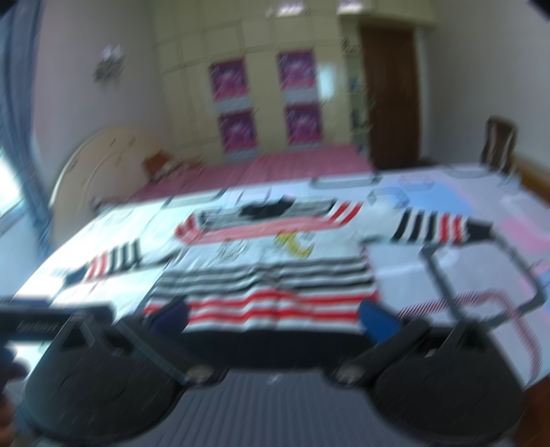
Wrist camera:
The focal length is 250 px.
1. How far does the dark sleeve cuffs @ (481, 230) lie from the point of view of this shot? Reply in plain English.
The camera sees the dark sleeve cuffs @ (481, 230) at a depth of 0.5 m.
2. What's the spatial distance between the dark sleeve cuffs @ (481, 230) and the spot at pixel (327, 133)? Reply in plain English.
The 3D distance between the dark sleeve cuffs @ (481, 230) and the spot at pixel (327, 133) comes to 2.5 m.
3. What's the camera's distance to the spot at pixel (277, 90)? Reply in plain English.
The distance from the camera to the spot at pixel (277, 90) is 2.5 m.
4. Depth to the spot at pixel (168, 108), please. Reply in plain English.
The spot at pixel (168, 108) appears at a camera distance of 2.5 m.
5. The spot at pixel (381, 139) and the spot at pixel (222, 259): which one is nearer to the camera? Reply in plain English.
Between the spot at pixel (222, 259) and the spot at pixel (381, 139), the nearer to the camera turns out to be the spot at pixel (222, 259).
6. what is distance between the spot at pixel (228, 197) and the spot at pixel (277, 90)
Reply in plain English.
Between the spot at pixel (228, 197) and the spot at pixel (277, 90), the distance is 2.2 m.
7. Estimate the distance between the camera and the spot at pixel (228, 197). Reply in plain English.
The camera sees the spot at pixel (228, 197) at a depth of 0.9 m.
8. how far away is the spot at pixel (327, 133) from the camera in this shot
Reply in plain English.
The estimated depth of the spot at pixel (327, 133) from the camera is 2.7 m.
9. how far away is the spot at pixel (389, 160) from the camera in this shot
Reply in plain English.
The camera sees the spot at pixel (389, 160) at a depth of 3.2 m.
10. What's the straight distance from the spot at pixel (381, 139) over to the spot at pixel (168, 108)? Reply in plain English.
Going straight from the spot at pixel (381, 139) to the spot at pixel (168, 108) covers 2.7 m.
